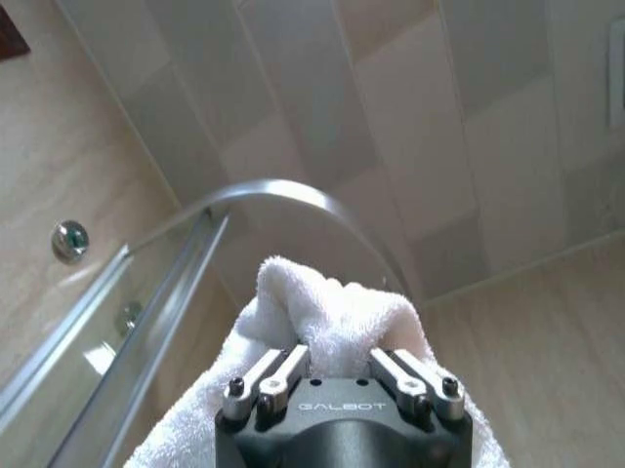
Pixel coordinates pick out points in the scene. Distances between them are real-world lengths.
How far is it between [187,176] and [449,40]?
1065 mm

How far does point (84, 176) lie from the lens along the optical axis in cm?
103.7

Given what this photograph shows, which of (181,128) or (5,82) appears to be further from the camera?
(181,128)

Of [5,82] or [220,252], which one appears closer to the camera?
[5,82]

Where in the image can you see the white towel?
[332, 312]

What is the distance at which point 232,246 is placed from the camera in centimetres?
143.1

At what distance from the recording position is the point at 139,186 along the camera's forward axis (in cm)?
123.5

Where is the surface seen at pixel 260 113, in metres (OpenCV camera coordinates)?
(-0.211, -0.362, 1.194)

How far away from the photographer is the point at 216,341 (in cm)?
140.0

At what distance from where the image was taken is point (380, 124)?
1.167 metres

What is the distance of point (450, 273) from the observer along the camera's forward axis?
1.397 meters

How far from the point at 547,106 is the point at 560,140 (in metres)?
0.115

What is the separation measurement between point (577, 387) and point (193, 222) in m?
1.221

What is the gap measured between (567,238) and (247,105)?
1.319 m

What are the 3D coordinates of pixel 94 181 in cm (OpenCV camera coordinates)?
(-75.2, -15.2, 106.4)

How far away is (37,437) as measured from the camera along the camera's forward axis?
0.699 m

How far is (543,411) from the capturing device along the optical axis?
37.48 inches

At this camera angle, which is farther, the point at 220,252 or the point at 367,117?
the point at 220,252
